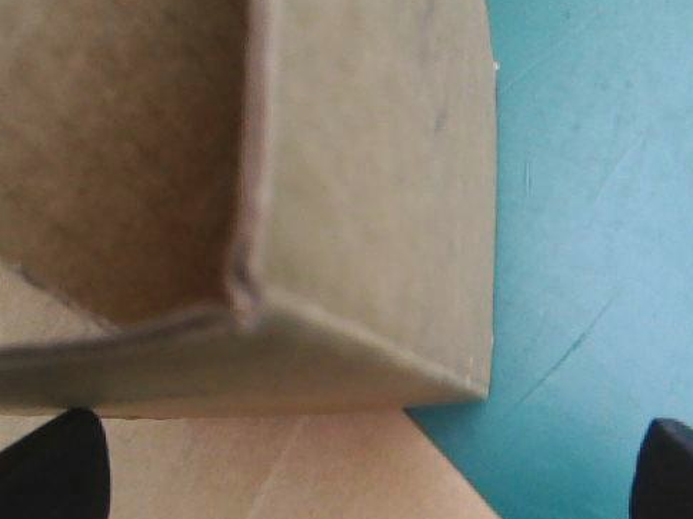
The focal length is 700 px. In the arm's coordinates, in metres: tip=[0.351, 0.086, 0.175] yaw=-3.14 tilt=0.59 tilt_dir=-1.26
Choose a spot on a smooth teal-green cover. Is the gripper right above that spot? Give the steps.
Smooth teal-green cover: pixel (653, 183)
Where the gripper would land: (429, 445)
Error right in the picture ≈ 0.069 m
Error up in the picture ≈ 0.080 m
Picture right, in the arm's axes = (cos(yaw), sin(yaw)) = (cos(-3.14), sin(-3.14)) = (-1.000, -0.002)
Picture up, in the arm's axes = (-sin(yaw), cos(yaw)) = (0.002, -1.000)
Move = error right × picture right + error up × picture up = 0.069 × (-1.000, -0.002) + 0.080 × (0.002, -1.000) = (-0.069, -0.080) m
New position = tip + move = (0.351, 0.086) + (-0.069, -0.080) = (0.282, 0.006) m
Length of the move = √((-0.069)² + (-0.080)²) = 0.106 m
Lined up (within 0.02 m)? 0.106 ≥ 0.02, so no
